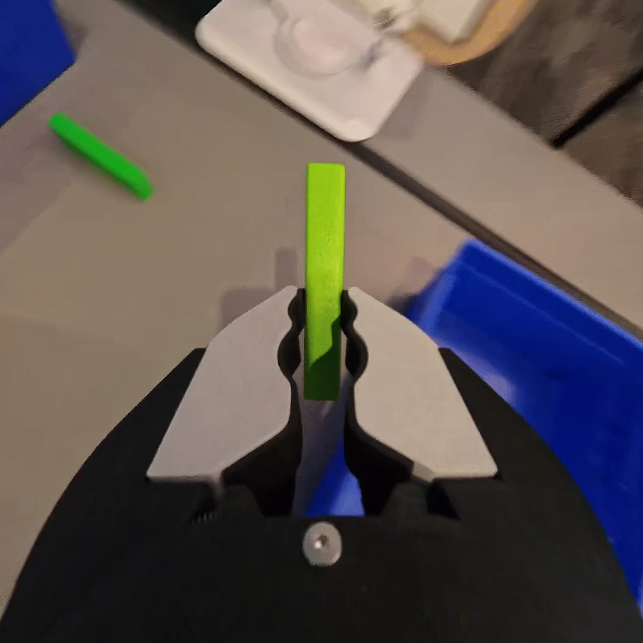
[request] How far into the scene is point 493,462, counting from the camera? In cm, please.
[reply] 6.6 cm
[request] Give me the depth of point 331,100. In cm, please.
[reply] 37.0 cm
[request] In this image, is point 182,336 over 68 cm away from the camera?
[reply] no
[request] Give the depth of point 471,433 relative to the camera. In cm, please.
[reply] 7.2 cm
